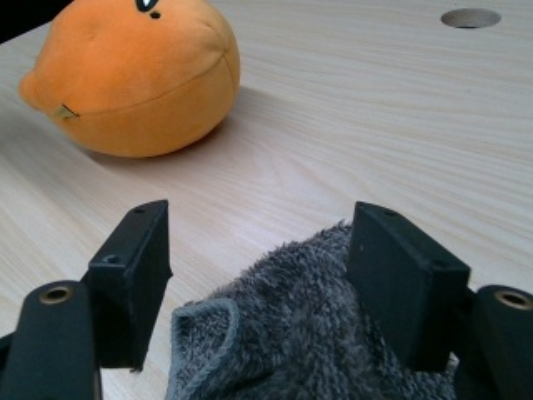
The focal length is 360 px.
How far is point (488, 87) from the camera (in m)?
0.27
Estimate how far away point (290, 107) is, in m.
0.29
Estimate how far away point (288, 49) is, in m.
0.37
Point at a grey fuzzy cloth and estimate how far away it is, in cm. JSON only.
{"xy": [277, 339], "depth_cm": 13.5}
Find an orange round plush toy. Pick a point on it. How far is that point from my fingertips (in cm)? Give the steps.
Where the fingertips would meet: pixel (253, 221), depth ≈ 11.2 cm
Orange round plush toy: pixel (132, 79), depth ≈ 21.3 cm
Forward = object depth - fingertip depth = 21.3 - 11.2 = 10.1 cm
Right of the fingertips ≈ -6.3 cm
Down from the fingertips ≈ -7.8 cm
Straight-line distance = √(forward² + right² + down²) = √(10.1² + (-6.3)² + (-7.8)²) = 14.2 cm
